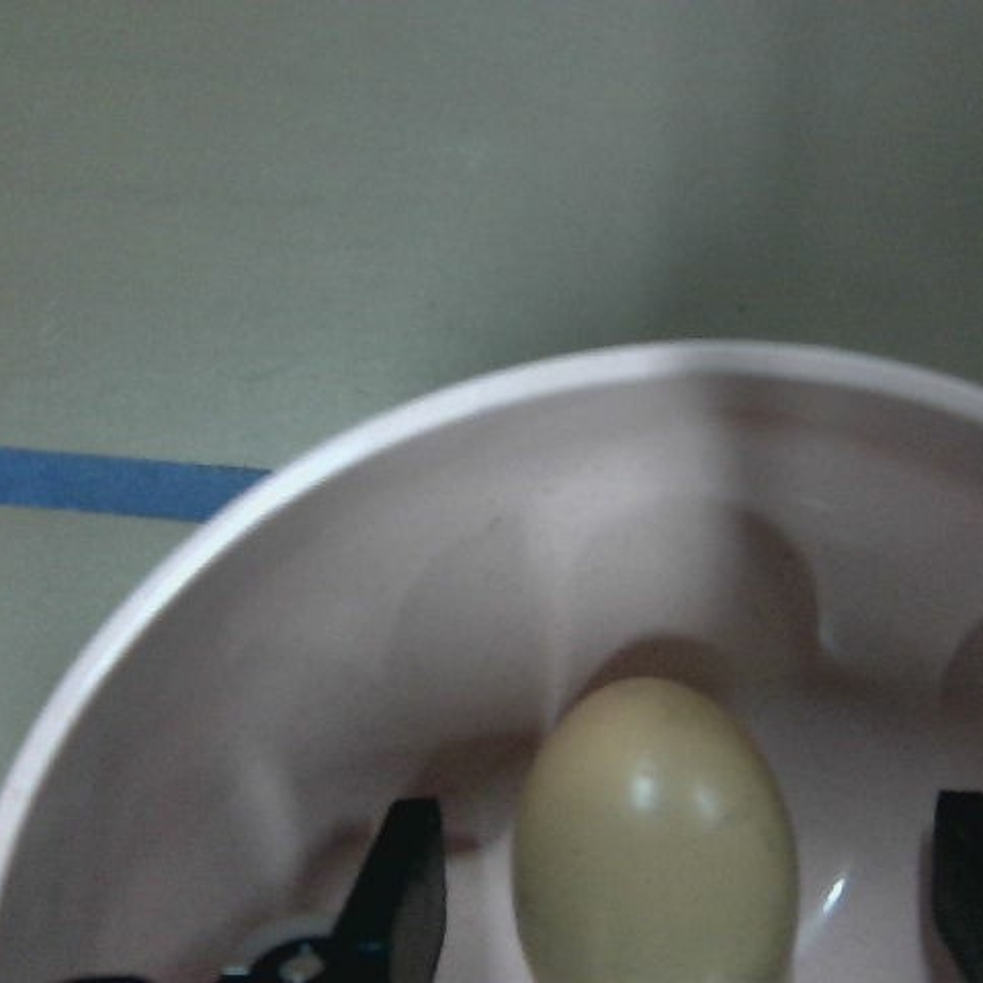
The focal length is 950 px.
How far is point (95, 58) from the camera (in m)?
0.155
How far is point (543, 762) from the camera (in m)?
0.135
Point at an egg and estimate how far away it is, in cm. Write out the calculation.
Position in the image: (656, 875)
Endpoints: (515, 830), (789, 830)
Apparent size = 789 − 515 = 274 px
Physical size ≈ 3.8 cm
Distance from the camera = focal length × physical size / apparent size = 950 × 3.8 / 274 = 13.2 cm
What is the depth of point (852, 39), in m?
0.156
